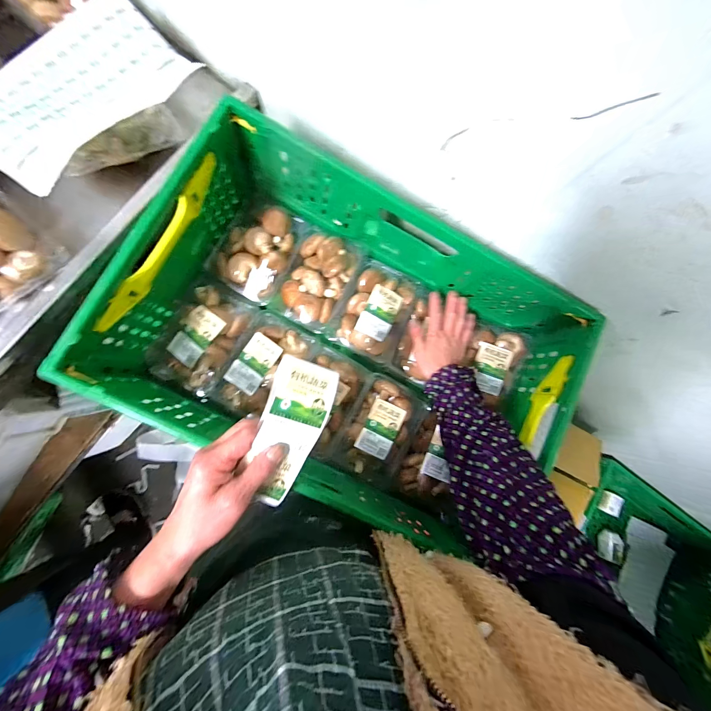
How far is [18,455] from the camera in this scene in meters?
0.622

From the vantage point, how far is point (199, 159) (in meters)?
0.389

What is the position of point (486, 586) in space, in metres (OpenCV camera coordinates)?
(0.102, 0.179, 0.240)

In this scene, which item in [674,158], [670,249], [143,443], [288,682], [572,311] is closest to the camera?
[288,682]

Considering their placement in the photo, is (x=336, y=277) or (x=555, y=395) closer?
(x=555, y=395)

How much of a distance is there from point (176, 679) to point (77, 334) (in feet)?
1.079

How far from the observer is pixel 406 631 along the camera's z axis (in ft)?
0.635

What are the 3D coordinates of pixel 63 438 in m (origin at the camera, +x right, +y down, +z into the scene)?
(-0.655, 0.186, 0.696)

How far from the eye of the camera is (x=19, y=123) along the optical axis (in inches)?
14.75

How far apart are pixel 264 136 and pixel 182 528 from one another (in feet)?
1.539

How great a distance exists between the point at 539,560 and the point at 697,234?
13.45 inches

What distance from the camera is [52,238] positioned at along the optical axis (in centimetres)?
43.4

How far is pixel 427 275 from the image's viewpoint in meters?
0.566

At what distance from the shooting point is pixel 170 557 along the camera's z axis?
0.841ft

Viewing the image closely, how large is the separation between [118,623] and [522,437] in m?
0.504

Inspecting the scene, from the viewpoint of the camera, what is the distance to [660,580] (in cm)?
100.4

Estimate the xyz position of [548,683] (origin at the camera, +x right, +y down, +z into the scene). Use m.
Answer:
(0.103, 0.175, 0.166)

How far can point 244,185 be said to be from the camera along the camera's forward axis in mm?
523

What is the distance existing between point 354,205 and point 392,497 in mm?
481

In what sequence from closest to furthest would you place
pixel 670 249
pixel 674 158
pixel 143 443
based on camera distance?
pixel 674 158 < pixel 670 249 < pixel 143 443

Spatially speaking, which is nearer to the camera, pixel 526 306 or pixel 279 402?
pixel 279 402

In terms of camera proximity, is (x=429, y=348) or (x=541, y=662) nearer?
(x=541, y=662)

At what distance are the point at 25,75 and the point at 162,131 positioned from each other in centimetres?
15.4
